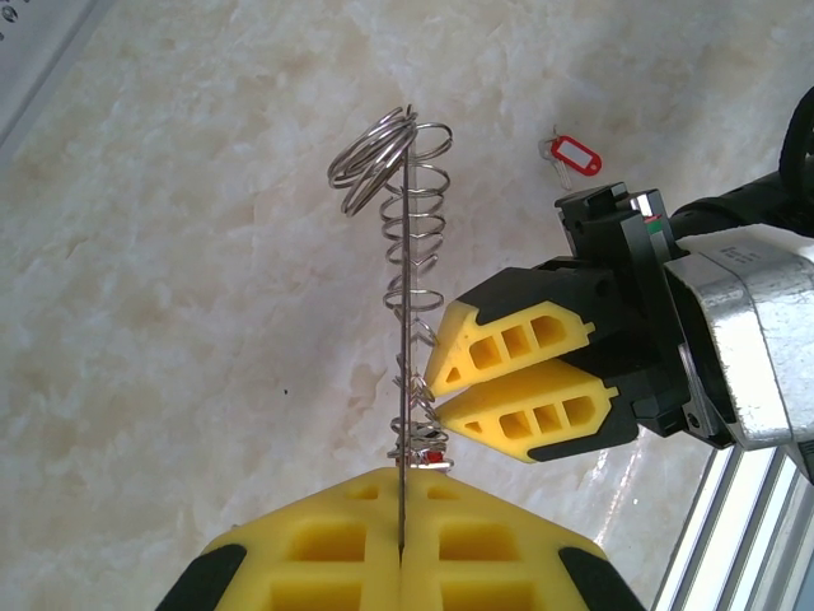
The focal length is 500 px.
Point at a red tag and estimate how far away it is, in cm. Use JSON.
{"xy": [566, 149], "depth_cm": 45.2}
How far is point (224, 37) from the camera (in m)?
0.507
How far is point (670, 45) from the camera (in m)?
0.469
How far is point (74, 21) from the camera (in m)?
0.525
